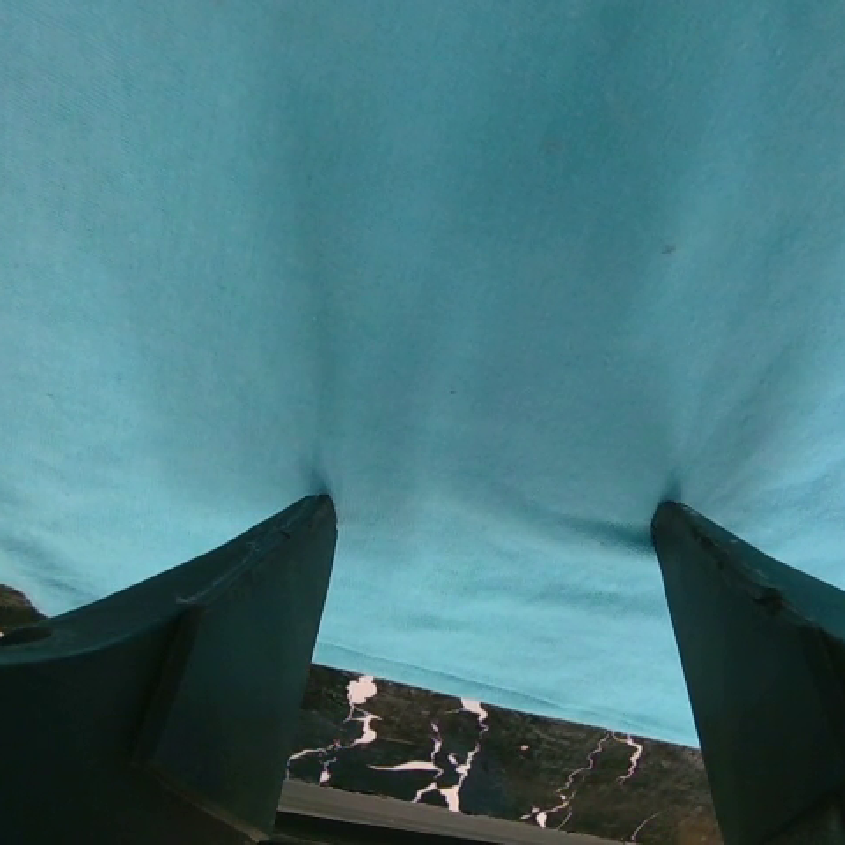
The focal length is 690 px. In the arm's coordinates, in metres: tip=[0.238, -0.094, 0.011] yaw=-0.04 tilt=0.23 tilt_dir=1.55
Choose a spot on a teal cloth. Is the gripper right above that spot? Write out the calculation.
Teal cloth: at (507, 273)
Going straight down, the gripper lands at: (495, 508)
Offset right in the image: about 0.002 m
Offset up in the image: about 0.055 m
Image right, in the arm's axes = (cos(yaw), sin(yaw)) = (cos(-0.04), sin(-0.04)) = (0.999, -0.040)
Image up, in the arm's axes = (-sin(yaw), cos(yaw)) = (0.040, 0.999)
Move = offset right * image right + offset up * image up = 0.002 * (0.999, -0.040) + 0.055 * (0.040, 0.999) = (0.004, 0.055) m
Goal = tip + move = (0.238, -0.094) + (0.004, 0.055) = (0.242, -0.039) m
Length of the move = sqrt(0.004^2 + 0.055^2) = 0.055 m
Lined up (within 0.02 m)? 0.055 >= 0.02, so no
